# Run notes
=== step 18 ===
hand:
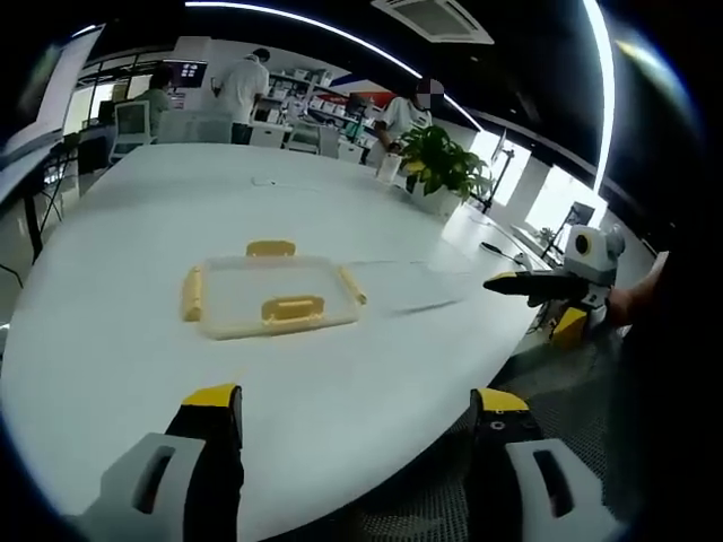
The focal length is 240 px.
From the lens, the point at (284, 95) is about 3.97 meters away.
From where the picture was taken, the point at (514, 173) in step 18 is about 4.41 meters away.
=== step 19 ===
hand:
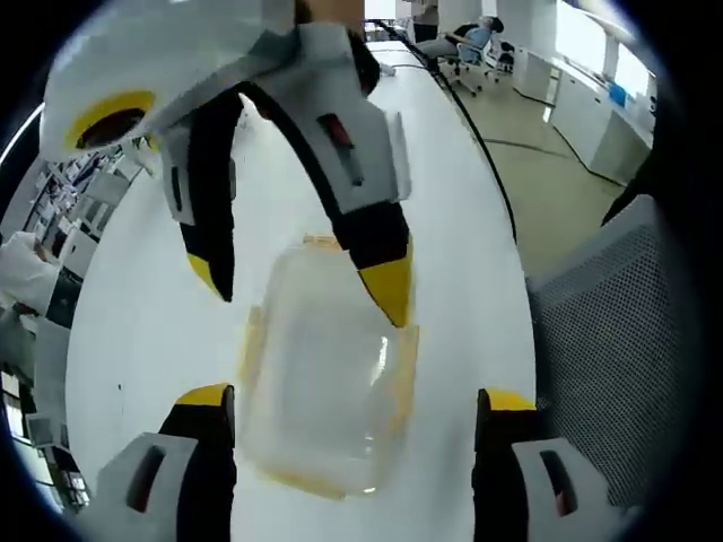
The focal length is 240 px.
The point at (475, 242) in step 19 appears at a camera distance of 0.24 meters.
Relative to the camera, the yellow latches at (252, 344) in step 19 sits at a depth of 0.23 meters.
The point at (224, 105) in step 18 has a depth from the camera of 1.76 meters.
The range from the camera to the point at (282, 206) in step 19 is 0.31 meters.
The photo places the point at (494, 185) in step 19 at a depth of 0.27 meters.
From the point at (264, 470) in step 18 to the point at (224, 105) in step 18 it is 2.94 meters.
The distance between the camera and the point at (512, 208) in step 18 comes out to 4.61 meters.
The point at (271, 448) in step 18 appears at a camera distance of 0.13 meters.
